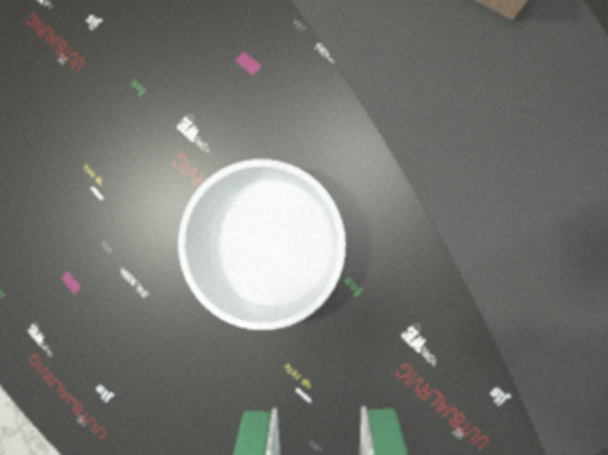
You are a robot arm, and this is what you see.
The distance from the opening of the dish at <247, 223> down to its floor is 0.03 m.
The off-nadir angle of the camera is 6 deg.
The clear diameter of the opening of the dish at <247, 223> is 0.10 m.
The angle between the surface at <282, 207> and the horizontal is 0 deg.
